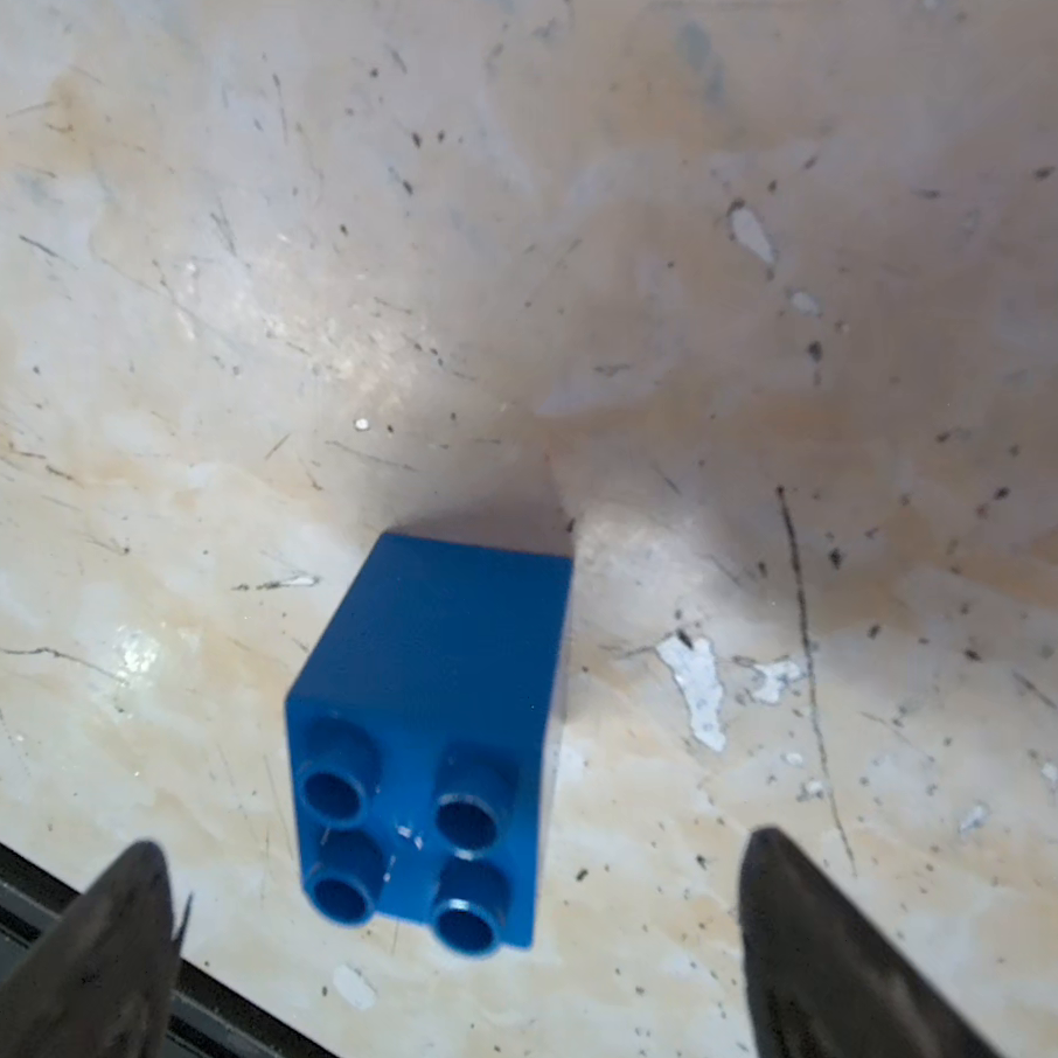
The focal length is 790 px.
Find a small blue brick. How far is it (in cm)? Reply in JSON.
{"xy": [419, 709], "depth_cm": 9.3}
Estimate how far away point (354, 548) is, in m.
0.13
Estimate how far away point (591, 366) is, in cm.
11.0
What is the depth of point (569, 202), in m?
0.10
